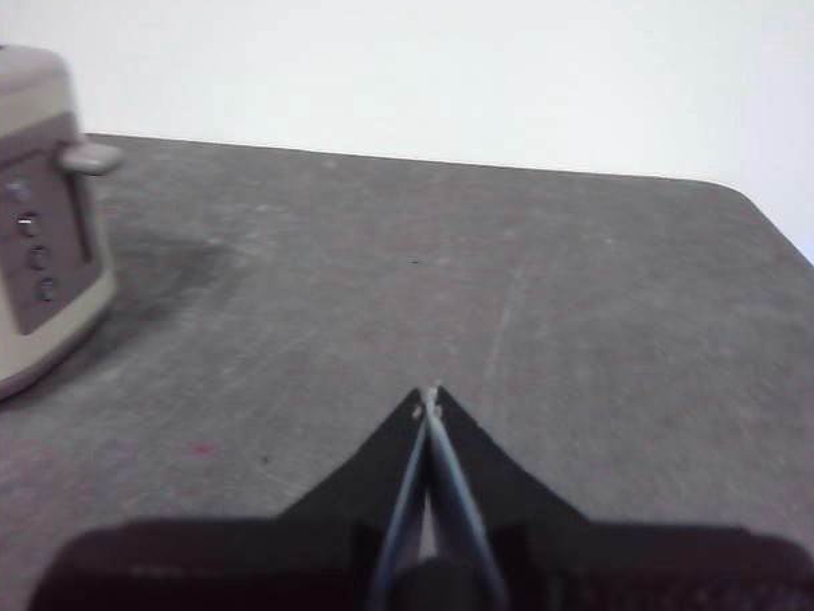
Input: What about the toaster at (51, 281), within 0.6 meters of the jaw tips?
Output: Yes
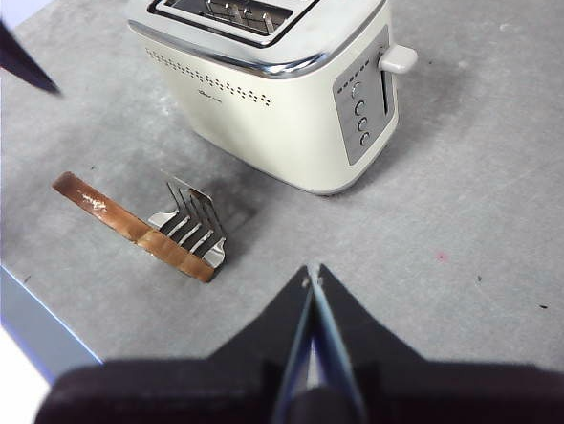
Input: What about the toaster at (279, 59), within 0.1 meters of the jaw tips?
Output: No
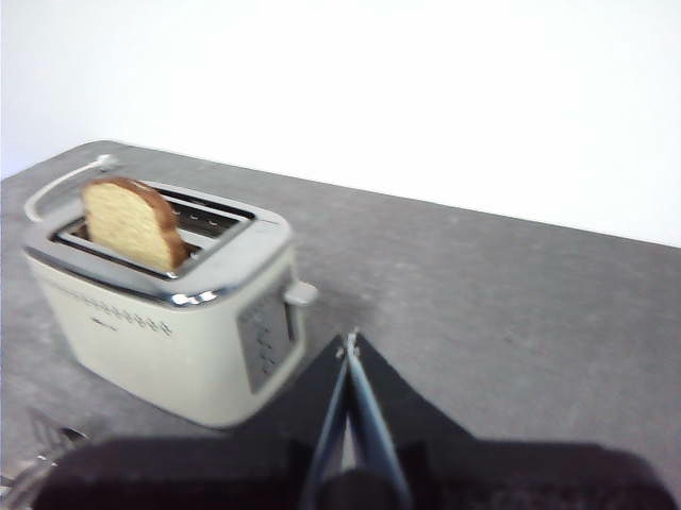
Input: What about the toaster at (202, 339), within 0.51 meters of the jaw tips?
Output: Yes
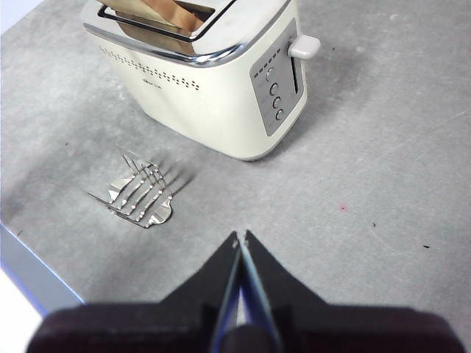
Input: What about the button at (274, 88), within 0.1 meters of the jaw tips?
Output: No
